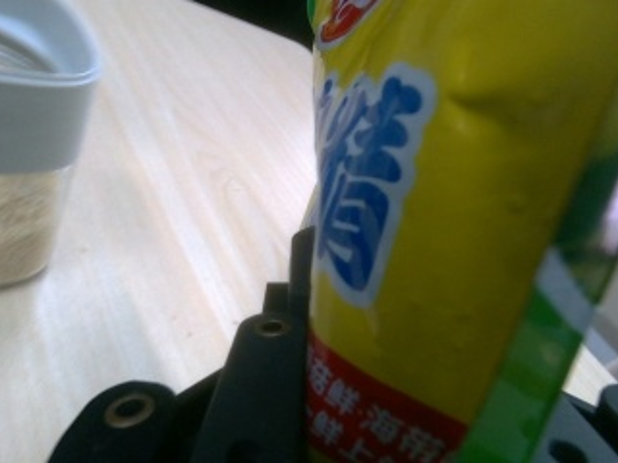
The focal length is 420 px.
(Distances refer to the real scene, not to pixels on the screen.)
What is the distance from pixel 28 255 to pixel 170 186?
0.400 ft

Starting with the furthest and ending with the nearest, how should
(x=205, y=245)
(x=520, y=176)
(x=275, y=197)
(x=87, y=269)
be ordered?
(x=275, y=197) → (x=205, y=245) → (x=87, y=269) → (x=520, y=176)

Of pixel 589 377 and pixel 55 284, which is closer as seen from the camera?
pixel 55 284

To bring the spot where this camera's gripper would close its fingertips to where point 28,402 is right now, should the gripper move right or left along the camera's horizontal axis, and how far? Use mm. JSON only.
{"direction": "left", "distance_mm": 113}

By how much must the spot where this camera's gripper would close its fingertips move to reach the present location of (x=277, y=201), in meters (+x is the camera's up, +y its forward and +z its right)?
(0.031, 0.225, -0.034)

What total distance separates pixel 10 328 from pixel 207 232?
0.400ft

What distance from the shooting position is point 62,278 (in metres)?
0.198

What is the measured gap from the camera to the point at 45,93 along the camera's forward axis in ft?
0.412

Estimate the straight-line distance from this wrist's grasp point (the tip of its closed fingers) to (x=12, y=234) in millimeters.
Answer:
132

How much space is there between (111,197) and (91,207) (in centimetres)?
1.5

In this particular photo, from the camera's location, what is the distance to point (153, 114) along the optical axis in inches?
13.36

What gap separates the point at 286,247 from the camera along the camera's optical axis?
298 millimetres

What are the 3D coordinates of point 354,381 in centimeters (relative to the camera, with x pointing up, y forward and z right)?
(-2.1, 5.8, 0.6)

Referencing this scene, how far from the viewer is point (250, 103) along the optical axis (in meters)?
0.447

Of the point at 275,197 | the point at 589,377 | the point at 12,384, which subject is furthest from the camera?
the point at 589,377

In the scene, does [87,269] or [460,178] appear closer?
[460,178]

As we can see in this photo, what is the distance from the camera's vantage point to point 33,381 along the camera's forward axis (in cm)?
16.1

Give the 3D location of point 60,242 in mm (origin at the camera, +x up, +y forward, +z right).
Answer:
(-5, 211, -126)

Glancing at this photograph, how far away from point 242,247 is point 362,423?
22.4cm

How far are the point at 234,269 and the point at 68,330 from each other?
0.100m

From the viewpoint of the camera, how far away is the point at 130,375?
18.1 centimetres

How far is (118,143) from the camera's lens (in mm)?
291

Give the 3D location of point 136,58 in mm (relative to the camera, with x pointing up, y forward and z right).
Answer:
(164, 394, -163)

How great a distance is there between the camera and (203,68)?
45.3cm

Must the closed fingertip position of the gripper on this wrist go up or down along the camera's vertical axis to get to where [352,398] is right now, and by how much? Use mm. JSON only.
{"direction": "down", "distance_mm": 17}

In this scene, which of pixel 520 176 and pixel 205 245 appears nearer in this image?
pixel 520 176

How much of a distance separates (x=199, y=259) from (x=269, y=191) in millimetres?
108
